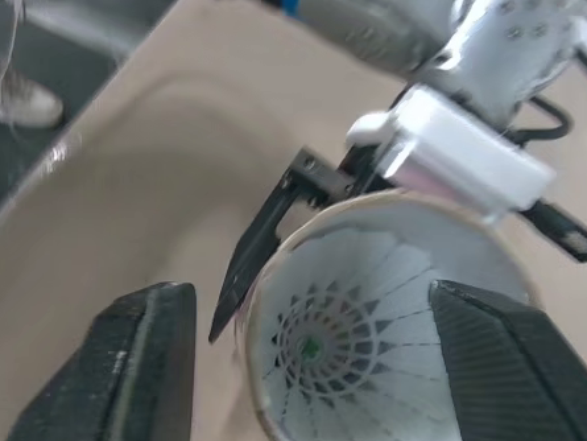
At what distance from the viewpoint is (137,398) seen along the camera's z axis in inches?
2.30

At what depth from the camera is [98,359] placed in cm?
6.5

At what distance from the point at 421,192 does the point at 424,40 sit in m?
0.100

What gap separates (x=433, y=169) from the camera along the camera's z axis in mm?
143

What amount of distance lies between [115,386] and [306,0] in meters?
0.210

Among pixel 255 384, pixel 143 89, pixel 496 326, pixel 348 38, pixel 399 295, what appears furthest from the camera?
pixel 143 89

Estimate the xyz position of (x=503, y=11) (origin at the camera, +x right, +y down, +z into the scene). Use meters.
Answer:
(0.082, -0.082, 0.209)

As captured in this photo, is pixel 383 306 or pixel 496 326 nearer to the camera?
pixel 496 326

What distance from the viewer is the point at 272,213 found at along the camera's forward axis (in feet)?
0.669

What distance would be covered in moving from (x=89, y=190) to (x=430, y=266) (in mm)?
201

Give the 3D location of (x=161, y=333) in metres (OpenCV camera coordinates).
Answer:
(-0.018, 0.016, 0.070)

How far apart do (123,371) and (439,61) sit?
19.1 centimetres

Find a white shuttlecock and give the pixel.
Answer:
(347, 357)

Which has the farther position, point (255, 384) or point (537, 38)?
point (537, 38)

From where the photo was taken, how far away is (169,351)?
0.222 ft

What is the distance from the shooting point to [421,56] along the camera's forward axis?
22.6 cm

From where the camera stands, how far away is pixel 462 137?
14.1cm

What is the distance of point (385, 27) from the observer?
224 millimetres
